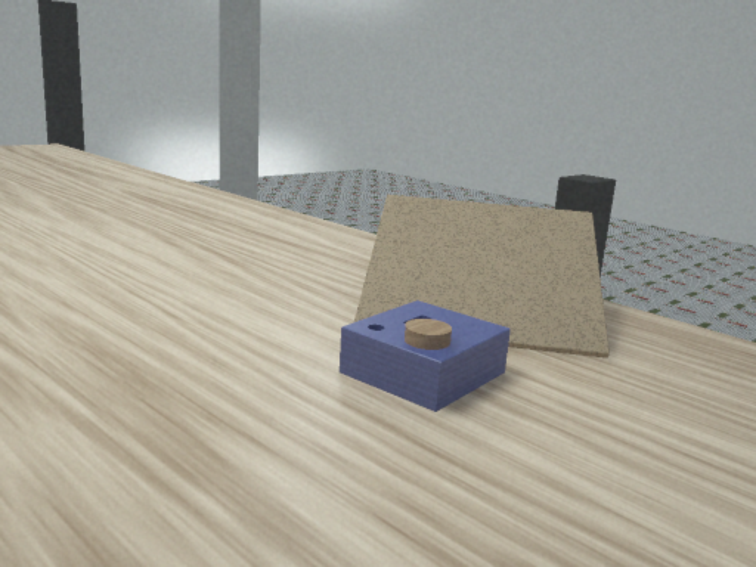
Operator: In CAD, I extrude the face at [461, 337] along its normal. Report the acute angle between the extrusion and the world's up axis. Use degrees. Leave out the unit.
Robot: 0
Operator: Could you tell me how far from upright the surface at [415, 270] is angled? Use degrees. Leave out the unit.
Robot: 65
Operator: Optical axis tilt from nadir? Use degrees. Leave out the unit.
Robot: 73
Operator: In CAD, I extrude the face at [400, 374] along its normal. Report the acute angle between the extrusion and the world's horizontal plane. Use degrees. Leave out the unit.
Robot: 0
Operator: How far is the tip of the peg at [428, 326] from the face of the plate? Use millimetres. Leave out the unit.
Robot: 7
